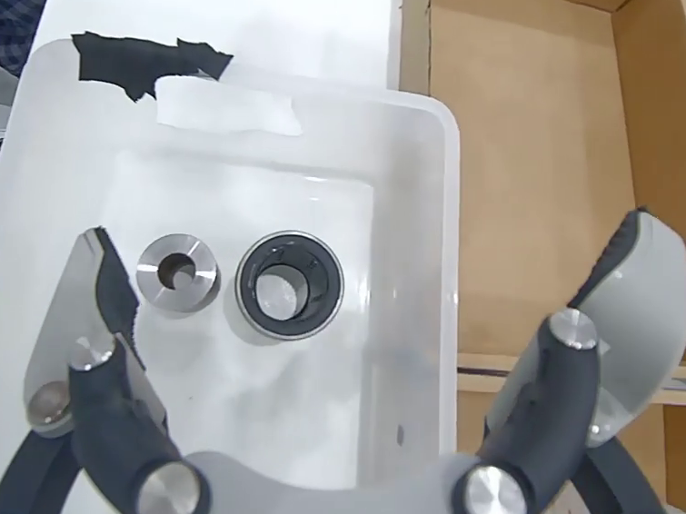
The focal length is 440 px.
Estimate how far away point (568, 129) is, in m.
0.348
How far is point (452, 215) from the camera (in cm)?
20.4
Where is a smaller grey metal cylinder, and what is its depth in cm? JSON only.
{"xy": [178, 276], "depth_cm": 22.5}
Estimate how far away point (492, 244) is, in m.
0.308
